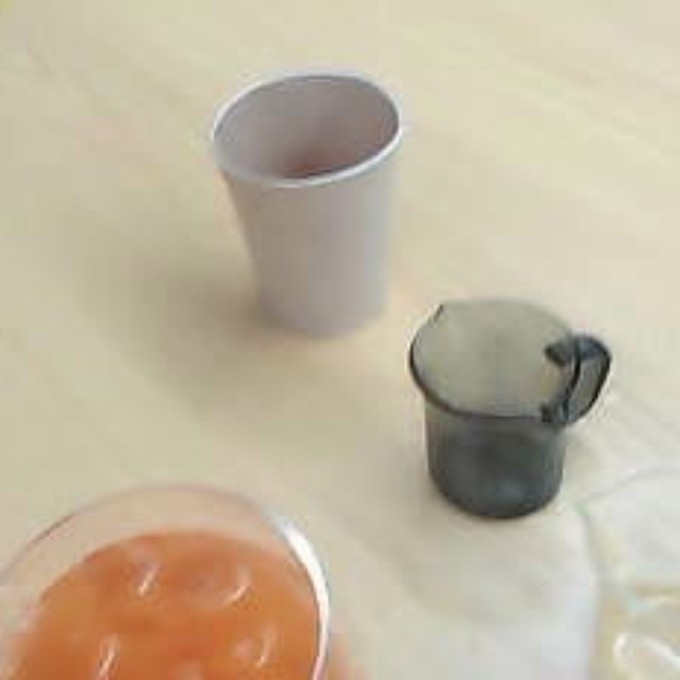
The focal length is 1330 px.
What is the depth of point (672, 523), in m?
0.478
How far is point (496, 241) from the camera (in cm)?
59.7
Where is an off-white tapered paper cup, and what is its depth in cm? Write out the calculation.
Position in the image: (303, 148)
Edge pixels: (306, 74), (306, 332)
Apparent span = 332 − 74 = 258 px
Real span ≈ 10.7 cm
Depth = focal length × real span ÷ apparent span = 1330 × 10.7 ÷ 258 = 55.2 cm
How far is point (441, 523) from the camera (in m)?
0.489
